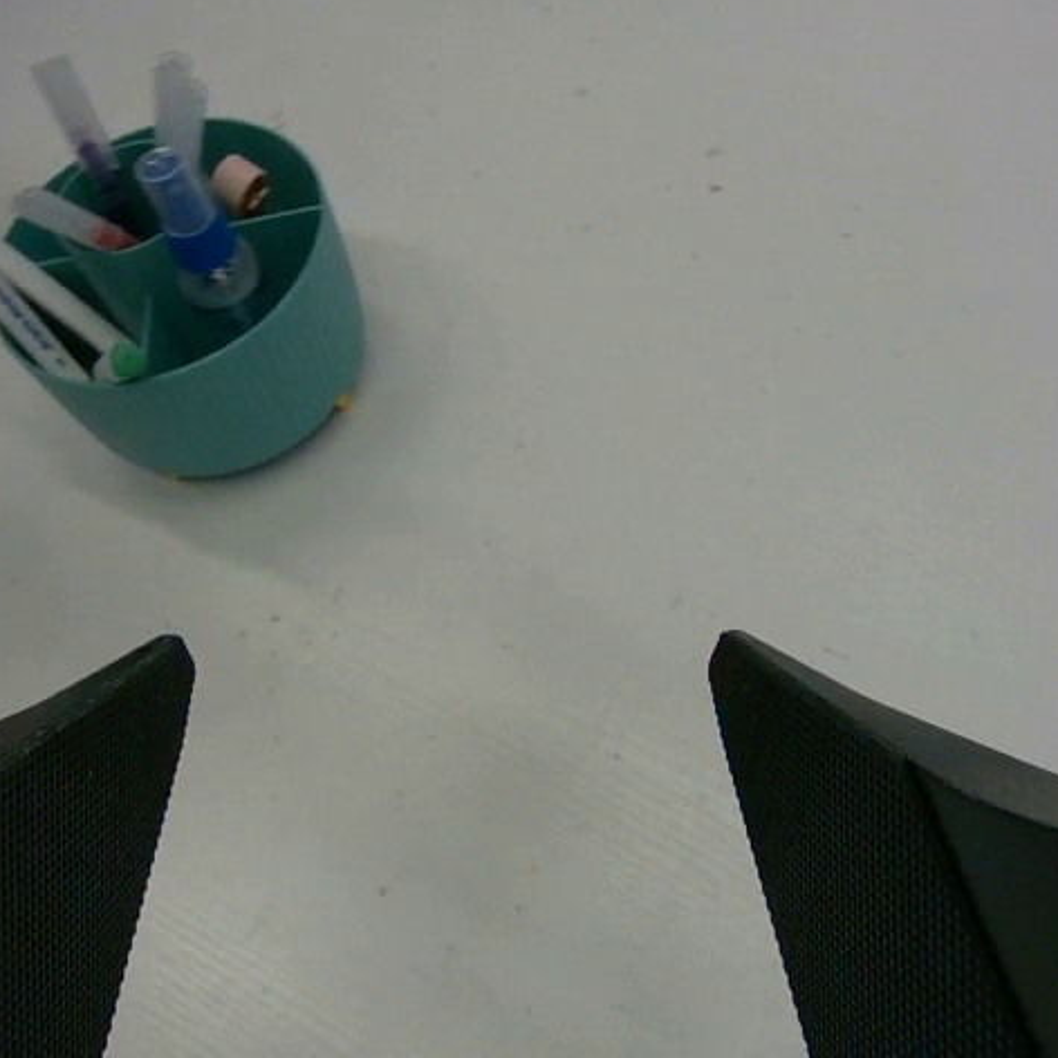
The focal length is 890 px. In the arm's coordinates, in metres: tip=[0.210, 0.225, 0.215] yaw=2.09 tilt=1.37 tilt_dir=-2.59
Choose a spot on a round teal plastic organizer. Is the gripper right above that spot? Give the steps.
Round teal plastic organizer: pixel (234, 386)
Where the gripper would land: (550, 838)
Error right in the image ≈ -0.110 m
Error up in the image ≈ 0.161 m
Image right, in the arm's axes = (cos(yaw), sin(yaw)) = (cos(2.09), sin(2.09)) = (-0.496, 0.868)
Image up, in the arm's axes = (-sin(yaw), cos(yaw)) = (-0.868, -0.496)
Move = error right × image right + error up × image up = -0.110 × (-0.496, 0.868) + 0.161 × (-0.868, -0.496) = (-0.085, -0.175) m
New position = tip + move = (0.210, 0.225) + (-0.085, -0.175) = (0.125, 0.050) m
Distance to move = √((-0.085)² + (-0.175)²) = 0.195 m
Lined up (within 0.02 m)? 0.195 ≥ 0.02, so no
